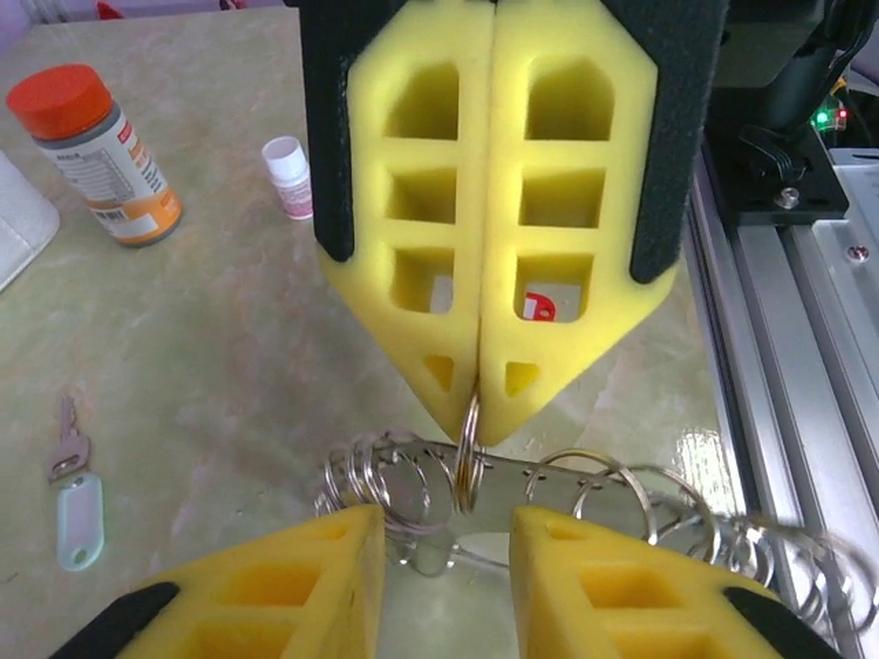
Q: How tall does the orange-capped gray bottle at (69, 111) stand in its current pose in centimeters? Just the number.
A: 10.9
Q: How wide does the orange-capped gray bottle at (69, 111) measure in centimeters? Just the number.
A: 5.1
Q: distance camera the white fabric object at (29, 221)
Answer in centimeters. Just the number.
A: 38.3
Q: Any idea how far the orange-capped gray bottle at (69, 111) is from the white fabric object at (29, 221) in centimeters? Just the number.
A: 12.0
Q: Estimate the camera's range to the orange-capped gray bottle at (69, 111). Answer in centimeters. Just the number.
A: 30.8
